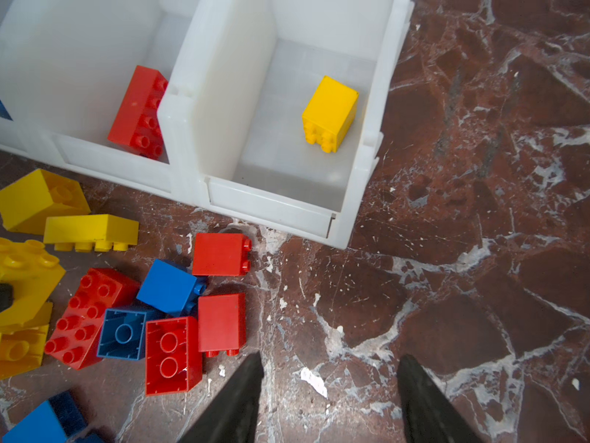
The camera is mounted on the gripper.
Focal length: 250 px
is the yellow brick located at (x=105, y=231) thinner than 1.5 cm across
no

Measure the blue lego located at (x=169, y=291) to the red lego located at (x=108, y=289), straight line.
4.4 cm

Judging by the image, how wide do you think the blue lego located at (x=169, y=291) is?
4.2 cm

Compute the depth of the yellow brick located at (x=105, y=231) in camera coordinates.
18.9 cm

